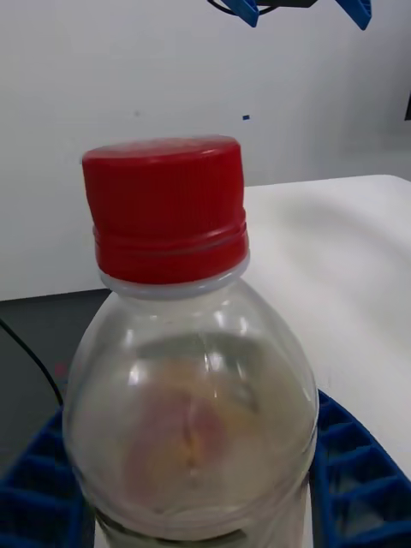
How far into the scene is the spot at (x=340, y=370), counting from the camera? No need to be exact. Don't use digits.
twenty-nine centimetres
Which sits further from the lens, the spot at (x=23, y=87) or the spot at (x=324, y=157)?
the spot at (x=324, y=157)
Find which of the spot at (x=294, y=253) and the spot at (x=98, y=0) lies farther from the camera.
the spot at (x=98, y=0)
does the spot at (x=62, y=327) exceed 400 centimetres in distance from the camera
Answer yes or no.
no
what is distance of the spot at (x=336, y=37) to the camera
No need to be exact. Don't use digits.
one hundred forty-five centimetres
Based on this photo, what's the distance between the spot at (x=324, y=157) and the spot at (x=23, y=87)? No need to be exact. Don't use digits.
one hundred forty-four centimetres
